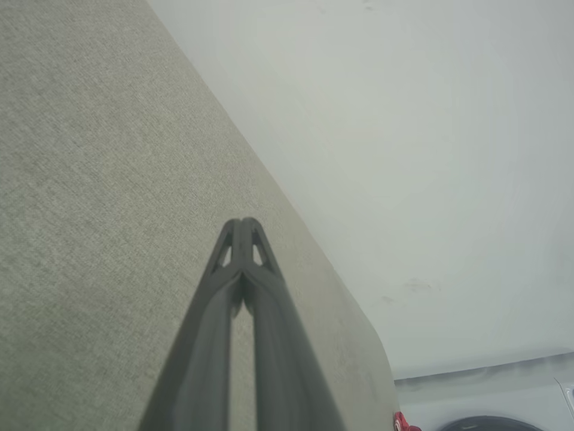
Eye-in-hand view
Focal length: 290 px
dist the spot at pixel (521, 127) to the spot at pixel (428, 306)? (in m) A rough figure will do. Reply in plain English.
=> Between the spot at pixel (521, 127) and the spot at pixel (428, 306), the distance is 0.57 m.
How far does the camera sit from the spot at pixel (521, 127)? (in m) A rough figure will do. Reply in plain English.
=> The camera is separated from the spot at pixel (521, 127) by 0.60 m.
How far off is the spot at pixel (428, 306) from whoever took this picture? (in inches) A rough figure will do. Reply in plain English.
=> The depth of the spot at pixel (428, 306) is 37 in.
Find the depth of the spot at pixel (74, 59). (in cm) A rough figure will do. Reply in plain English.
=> From the viewpoint of this photo, the spot at pixel (74, 59) is 19 cm away.
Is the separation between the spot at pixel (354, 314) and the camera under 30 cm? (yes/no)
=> No.
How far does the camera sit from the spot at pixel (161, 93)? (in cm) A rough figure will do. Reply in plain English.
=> From the lens, the spot at pixel (161, 93) is about 27 cm away.
